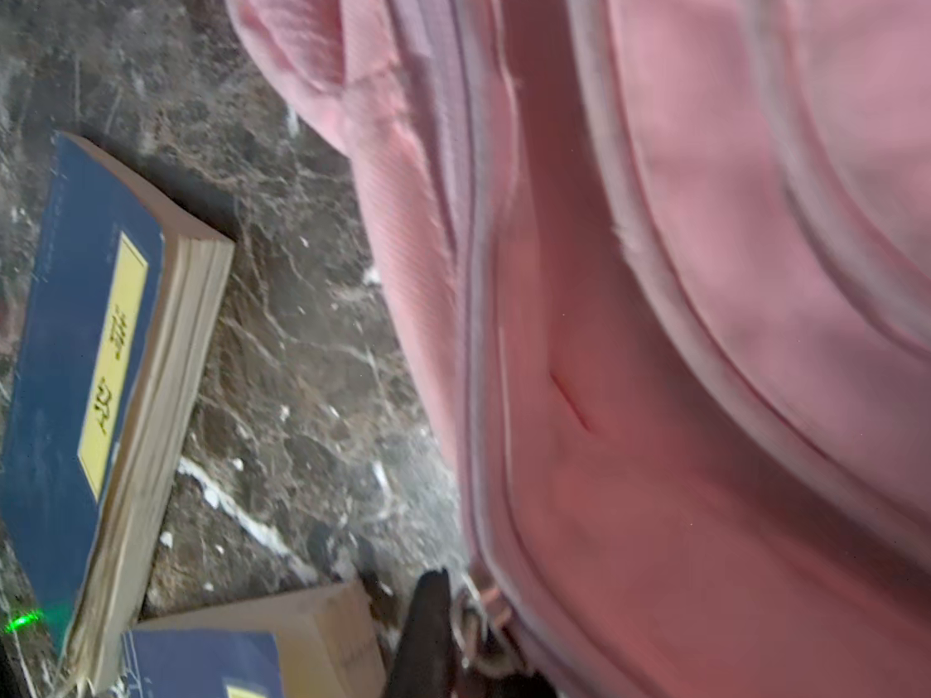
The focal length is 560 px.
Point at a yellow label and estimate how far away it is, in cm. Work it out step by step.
Pixel: (128, 278)
Opposite edges: (88, 482), (135, 246)
Size in pixels = √((135 − 88)² + (482 − 246)²) = 241 px
Physical size ≈ 9.1 cm
Distance from the camera = focal length × physical size / size in pixels = 560 × 9.1 / 241 = 21.1 cm
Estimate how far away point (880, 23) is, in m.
0.071
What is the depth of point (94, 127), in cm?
25.3
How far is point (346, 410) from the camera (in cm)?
16.8
